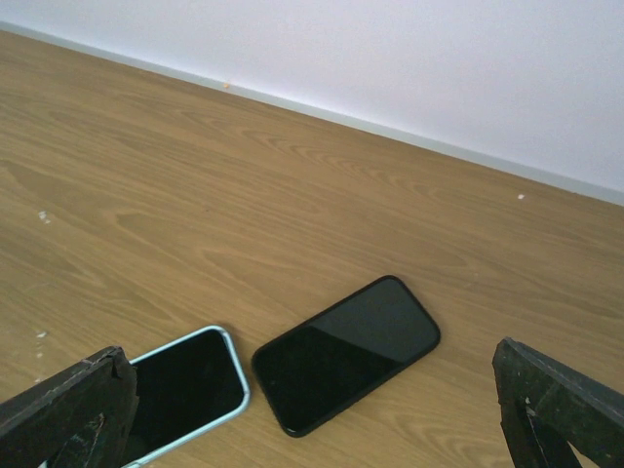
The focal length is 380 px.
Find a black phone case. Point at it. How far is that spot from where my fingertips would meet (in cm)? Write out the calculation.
Where the fingertips would meet: at (315, 366), depth ≈ 9.6 cm
Black phone case: at (427, 350), depth ≈ 30.9 cm
Forward = object depth - fingertip depth = 30.9 - 9.6 = 21.3 cm
Right of the fingertips ≈ 9.2 cm
Down from the fingertips ≈ 6.0 cm
Straight-line distance = sqrt(forward^2 + right^2 + down^2) = sqrt(21.3^2 + 9.2^2 + 6.0^2) = 24.0 cm
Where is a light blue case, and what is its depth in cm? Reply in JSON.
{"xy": [246, 385], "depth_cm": 29.6}
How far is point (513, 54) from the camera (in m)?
0.355
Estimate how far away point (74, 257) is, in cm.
37.6
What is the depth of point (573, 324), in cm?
33.0
